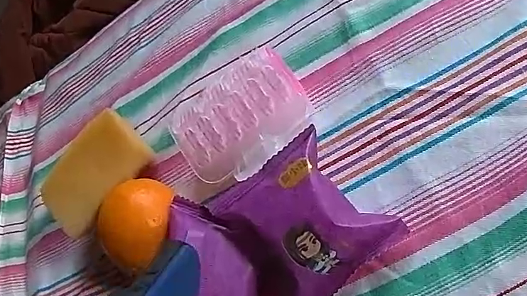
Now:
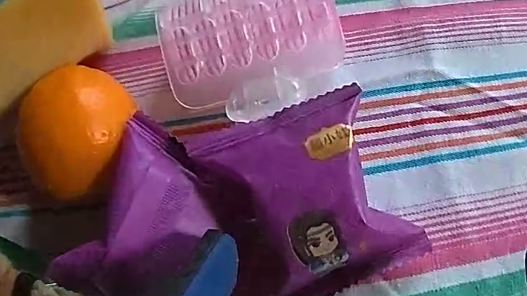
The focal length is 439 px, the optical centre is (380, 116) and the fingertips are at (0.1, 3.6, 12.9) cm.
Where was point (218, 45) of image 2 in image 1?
[216, 132]
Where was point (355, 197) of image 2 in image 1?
[324, 206]
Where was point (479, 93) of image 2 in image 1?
[427, 92]
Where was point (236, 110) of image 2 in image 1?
[240, 173]
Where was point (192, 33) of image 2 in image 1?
[196, 130]
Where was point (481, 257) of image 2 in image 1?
[460, 226]
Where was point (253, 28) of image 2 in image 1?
[236, 111]
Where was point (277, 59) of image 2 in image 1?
[259, 127]
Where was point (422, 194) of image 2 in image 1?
[399, 190]
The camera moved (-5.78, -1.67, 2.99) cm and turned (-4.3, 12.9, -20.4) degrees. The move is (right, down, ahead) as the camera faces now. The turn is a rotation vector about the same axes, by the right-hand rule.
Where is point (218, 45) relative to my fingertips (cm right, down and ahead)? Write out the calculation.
In image 1: (216, 132)
Lens distortion: small
Without the rotation = (216, 132) rotated by (4.3, -12.9, 20.4) degrees = (103, 15)
Parallax in x = 103 - 218 = -115 px
Pixels from centre = 103 - 380 = -277 px
Depth = (focal length * move right - pixels from centre * move ahead) / parallax = (439 * (-5.78) - (-277) * 2.99) / (-115) = (-2537.42 - (-828.23)) / (-115) = -1709.19 / (-115) = 14.9 cm
Right of the camera ~ -5.9 cm
Down from the camera ~ -2.5 cm
From the fingertips = (right, down, depth) - fingertips = (-5.9, -2.5, 14.9) - (0.1, 3.6, 12.9) = (-6.0, -6.1, 2.0) cm
Would closing now pinch that exact spot? no
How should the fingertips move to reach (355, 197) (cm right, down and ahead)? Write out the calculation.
In image 1: (324, 206)
Lens distortion: small
Without the rotation = (324, 206) rotated by (4.3, -12.9, 20.4) degrees = (198, 133)
Parallax in x = 198 - 355 = -157 px
Pixels from centre = 198 - 380 = -182 px
Depth = (focal length * move right - pixels from centre * move ahead) / parallax = (439 * (-5.78) - (-182) * 2.99) / (-157) = (-2537.42 - (-544.18)) / (-157) = -1993.24 / (-157) = 12.7 cm
Right of the camera = (x - centre x) * depth / focal length = (355 - 380) * 12.7 / 439 = -0.7 cm
Down from the camera = (y - centre y) * depth / focal length = (197 - 116) * 12.7 / 439 = 2.3 cm
From the fingertips = (right, down, depth) - fingertips = (-0.7, 2.3, 12.7) - (0.1, 3.6, 12.9) = (-0.8, -1.3, -0.2) cm
Would closing now pinch that exact spot? maybe
